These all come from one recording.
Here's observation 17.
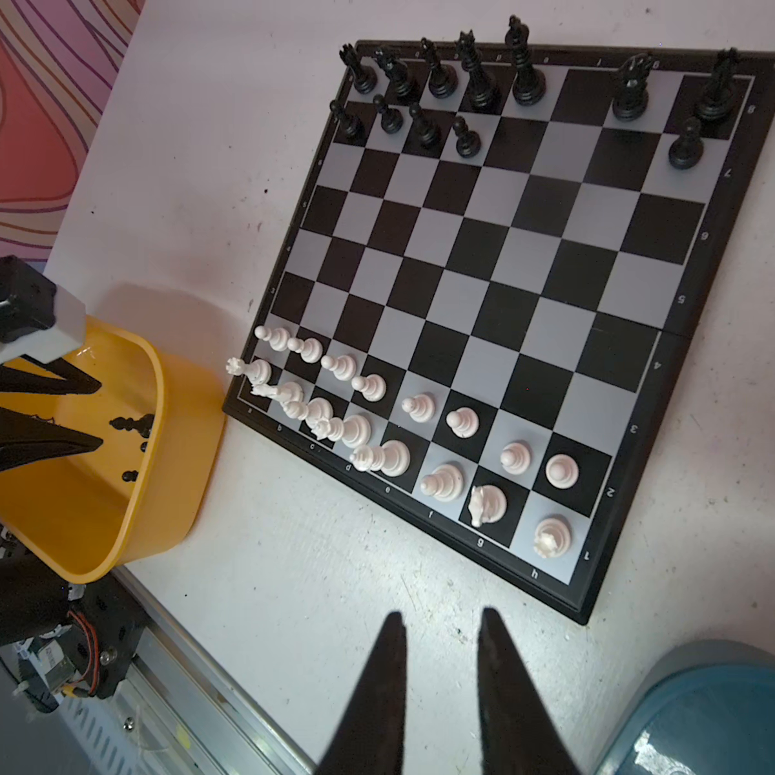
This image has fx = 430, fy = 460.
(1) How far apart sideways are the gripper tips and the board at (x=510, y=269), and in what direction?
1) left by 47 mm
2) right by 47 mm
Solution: 2
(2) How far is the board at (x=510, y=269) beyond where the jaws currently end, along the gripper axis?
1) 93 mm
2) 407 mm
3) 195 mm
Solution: 3
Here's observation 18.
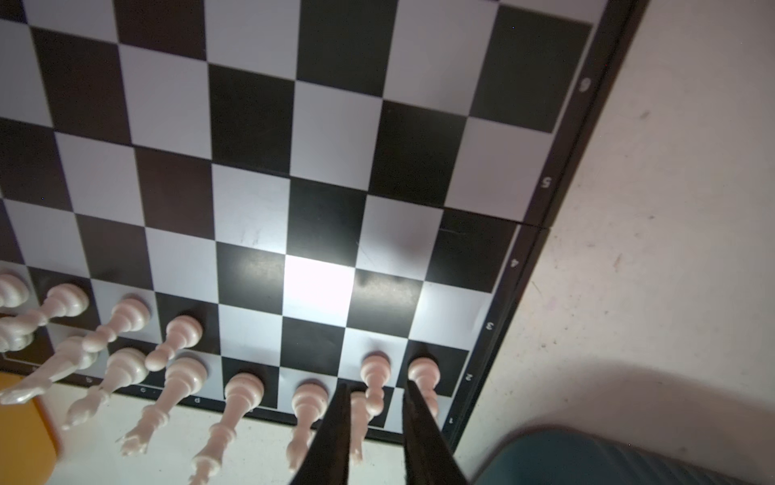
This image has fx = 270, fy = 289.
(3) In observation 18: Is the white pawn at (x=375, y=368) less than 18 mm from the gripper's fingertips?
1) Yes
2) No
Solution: 2
